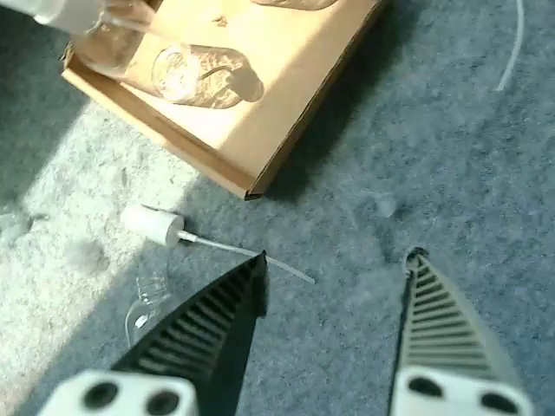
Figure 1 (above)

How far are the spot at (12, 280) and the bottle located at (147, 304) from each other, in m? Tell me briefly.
~0.124 metres
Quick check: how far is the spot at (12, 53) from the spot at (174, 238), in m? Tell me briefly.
I'd say 0.199 metres.
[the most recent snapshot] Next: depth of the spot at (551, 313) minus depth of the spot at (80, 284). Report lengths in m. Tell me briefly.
I'd say -0.068 metres.
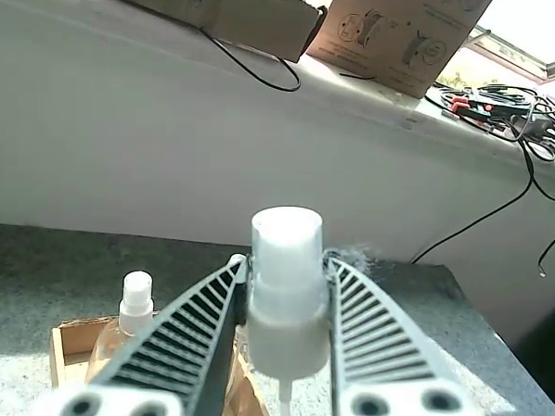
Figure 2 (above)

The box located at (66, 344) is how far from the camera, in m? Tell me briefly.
The camera is 0.350 metres from the box located at (66, 344).
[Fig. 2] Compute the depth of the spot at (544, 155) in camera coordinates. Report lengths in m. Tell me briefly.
0.641 metres, roughly.
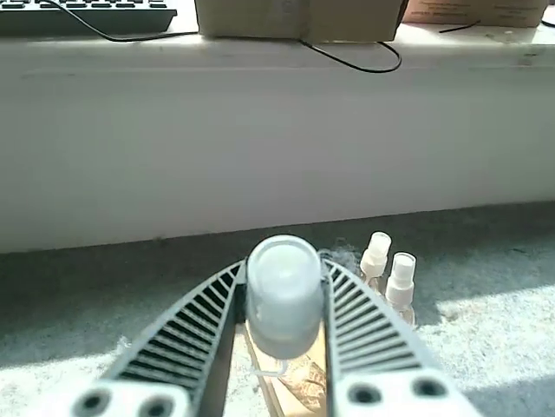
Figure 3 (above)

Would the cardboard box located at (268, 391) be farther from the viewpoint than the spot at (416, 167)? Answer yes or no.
No
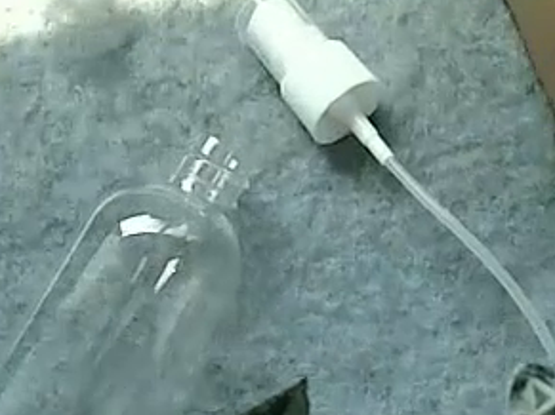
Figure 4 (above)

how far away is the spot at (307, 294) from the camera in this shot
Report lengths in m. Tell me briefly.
I'd estimate 0.228 metres.
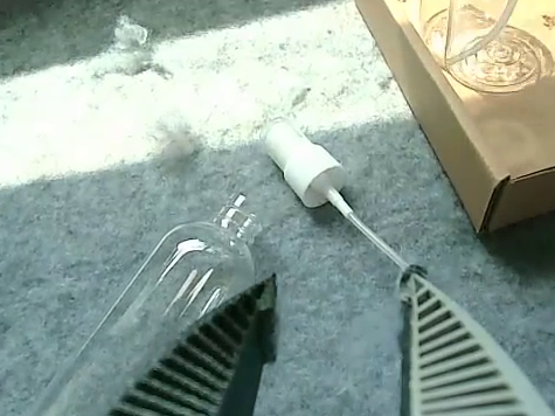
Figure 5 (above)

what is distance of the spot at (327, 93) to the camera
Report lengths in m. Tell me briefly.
Estimated at 0.260 metres.
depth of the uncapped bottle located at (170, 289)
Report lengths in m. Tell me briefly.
That's 0.228 metres.
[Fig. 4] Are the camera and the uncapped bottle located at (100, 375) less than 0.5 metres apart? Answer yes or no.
Yes
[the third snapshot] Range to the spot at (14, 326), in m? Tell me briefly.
It's 0.421 metres away.
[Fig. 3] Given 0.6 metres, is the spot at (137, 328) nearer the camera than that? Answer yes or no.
Yes
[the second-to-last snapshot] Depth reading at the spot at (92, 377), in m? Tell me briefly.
Close to 0.232 metres.
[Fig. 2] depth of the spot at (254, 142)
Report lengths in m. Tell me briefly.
Roughly 0.481 metres from the viewpoint.
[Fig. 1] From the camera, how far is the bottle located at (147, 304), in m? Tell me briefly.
I'd say 0.299 metres.
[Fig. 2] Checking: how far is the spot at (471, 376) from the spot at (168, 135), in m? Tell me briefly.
It comes to 0.491 metres.
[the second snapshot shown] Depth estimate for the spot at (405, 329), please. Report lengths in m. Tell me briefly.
The spot at (405, 329) sits about 0.097 metres away.
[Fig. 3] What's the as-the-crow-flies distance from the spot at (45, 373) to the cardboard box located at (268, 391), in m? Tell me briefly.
The distance is about 0.219 metres.
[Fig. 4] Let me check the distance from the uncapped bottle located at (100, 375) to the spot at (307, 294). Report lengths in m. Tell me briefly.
Roughly 0.060 metres.
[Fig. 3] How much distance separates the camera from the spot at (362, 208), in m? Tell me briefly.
0.565 metres from the camera.
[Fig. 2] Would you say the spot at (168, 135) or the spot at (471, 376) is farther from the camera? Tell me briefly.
The spot at (471, 376) sits farther back.
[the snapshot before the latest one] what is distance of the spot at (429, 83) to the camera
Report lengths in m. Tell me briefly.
Roughly 0.238 metres.
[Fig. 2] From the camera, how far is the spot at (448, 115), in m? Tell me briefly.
It's roughly 0.546 metres from the lens.
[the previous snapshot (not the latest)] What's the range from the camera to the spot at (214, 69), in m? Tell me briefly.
Roughly 0.251 metres from the viewpoint.
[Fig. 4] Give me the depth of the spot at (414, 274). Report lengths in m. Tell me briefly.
0.224 metres.
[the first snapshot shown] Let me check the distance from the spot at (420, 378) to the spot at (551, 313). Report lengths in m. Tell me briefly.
Close to 0.223 metres.
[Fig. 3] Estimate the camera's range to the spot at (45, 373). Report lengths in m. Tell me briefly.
Its depth is about 0.384 metres.
